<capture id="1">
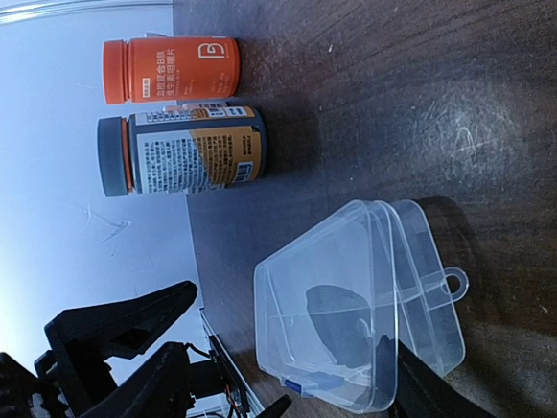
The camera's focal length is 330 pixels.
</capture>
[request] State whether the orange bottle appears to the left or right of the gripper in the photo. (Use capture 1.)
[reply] left
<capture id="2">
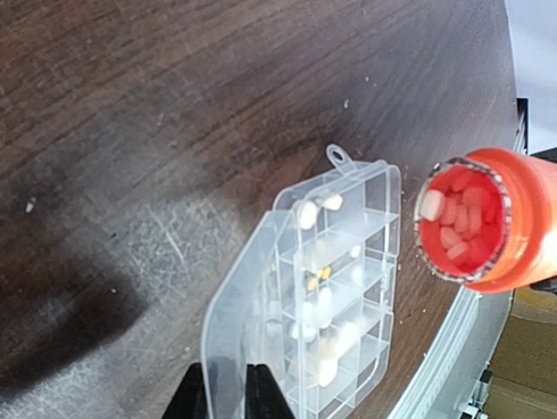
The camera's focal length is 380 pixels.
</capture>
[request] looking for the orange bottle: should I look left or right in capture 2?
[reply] right
